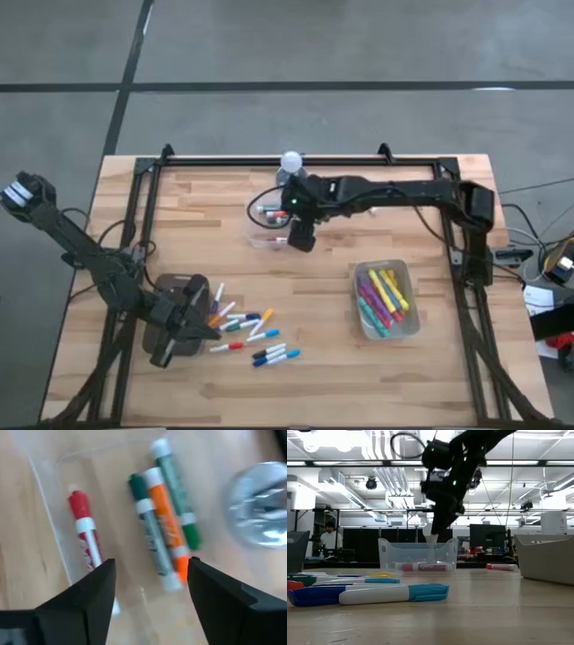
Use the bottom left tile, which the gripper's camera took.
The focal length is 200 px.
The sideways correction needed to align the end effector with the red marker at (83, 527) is 5.9 cm to the left.
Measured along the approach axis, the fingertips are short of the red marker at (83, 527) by 7.5 cm.
